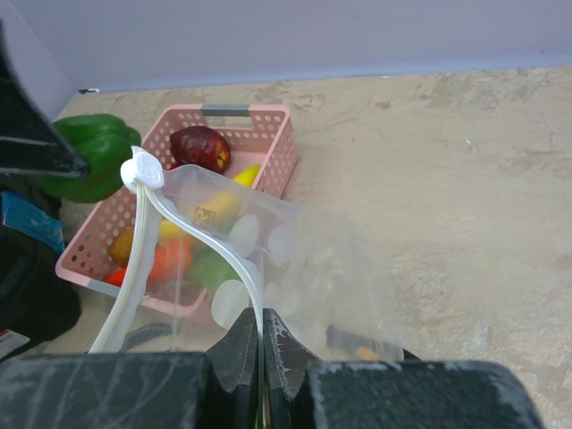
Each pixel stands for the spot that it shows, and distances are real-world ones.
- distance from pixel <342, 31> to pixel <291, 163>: 0.24 m.
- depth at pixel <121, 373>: 0.03 m.
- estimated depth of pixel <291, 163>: 0.54 m.
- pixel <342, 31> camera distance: 0.61 m.
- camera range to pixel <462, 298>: 0.39 m.
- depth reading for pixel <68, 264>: 0.45 m.
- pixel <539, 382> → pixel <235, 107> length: 0.45 m.
